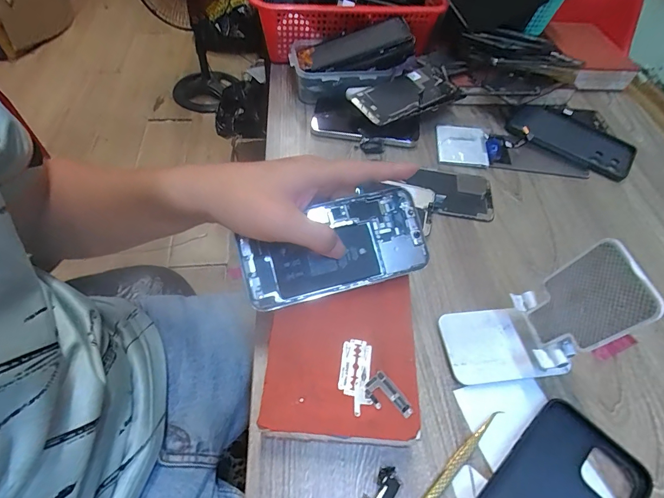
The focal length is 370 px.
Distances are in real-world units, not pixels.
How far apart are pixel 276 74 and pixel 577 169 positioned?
45.3 centimetres

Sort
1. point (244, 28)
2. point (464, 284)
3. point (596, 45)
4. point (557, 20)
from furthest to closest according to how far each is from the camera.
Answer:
point (244, 28) > point (596, 45) > point (557, 20) > point (464, 284)

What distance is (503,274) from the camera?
0.392 metres

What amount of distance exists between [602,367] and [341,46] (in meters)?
0.497

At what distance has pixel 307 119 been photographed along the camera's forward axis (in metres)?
0.513

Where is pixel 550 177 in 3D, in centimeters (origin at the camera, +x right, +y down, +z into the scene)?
(28.2, -9.2, 47.7)

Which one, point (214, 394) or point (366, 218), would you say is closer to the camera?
point (366, 218)

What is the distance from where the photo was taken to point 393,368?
0.282 m

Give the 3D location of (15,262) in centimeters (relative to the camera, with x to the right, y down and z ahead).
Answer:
(-22.0, 0.9, 25.7)

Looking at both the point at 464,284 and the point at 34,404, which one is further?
the point at 464,284

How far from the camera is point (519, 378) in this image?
0.319m

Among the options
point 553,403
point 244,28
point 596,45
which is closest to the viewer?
point 553,403

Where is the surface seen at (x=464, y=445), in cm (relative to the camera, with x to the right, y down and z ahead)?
(10.4, 15.5, 29.1)

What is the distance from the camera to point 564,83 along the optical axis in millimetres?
541

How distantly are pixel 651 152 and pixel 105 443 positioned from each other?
2.383ft

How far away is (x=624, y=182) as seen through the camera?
0.476m

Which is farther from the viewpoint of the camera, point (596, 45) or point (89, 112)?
point (89, 112)

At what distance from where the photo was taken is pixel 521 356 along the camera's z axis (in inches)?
12.87

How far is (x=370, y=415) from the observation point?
26.3 cm

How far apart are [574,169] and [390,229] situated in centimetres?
32.3

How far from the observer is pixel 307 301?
0.308 meters

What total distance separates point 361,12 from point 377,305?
0.442m

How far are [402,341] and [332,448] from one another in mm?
98
